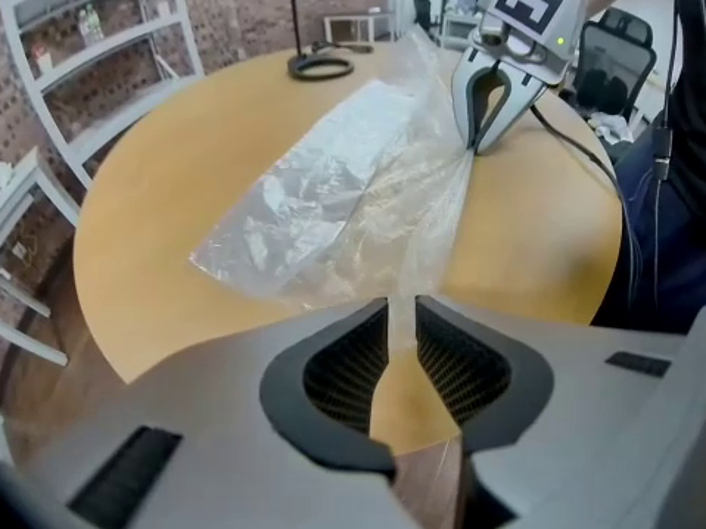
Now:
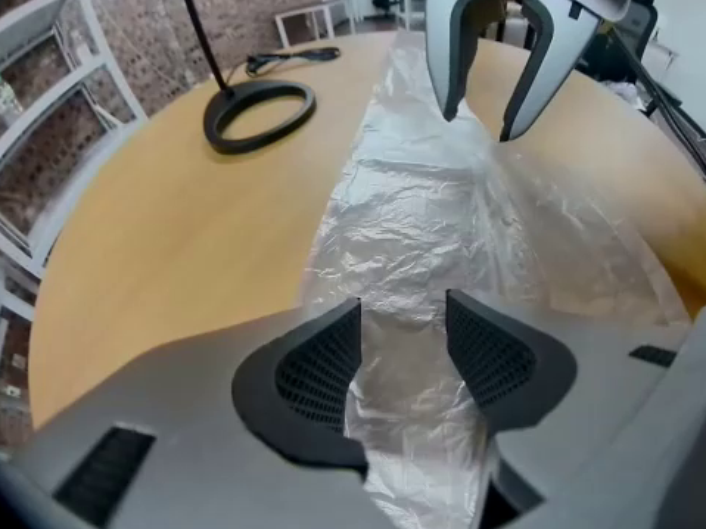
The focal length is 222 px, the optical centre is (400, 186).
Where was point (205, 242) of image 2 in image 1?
[289, 102]
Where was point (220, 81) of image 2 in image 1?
[298, 49]
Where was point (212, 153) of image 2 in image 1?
[292, 80]
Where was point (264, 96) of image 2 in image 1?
[321, 63]
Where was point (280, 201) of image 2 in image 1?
[329, 94]
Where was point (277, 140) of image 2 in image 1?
[330, 79]
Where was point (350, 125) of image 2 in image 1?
[367, 78]
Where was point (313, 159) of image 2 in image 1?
[347, 86]
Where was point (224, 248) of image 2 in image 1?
[300, 103]
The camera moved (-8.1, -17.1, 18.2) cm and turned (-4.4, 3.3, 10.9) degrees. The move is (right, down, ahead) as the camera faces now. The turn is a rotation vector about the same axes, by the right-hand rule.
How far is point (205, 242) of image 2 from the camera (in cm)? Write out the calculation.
Match in image 1: (289, 102)
Lens distortion: too large to triangulate
Estimated depth ~ 13.6 cm
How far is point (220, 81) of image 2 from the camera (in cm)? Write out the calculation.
Match in image 1: (298, 49)
Lens distortion: too large to triangulate
Estimated depth ~ 26.3 cm
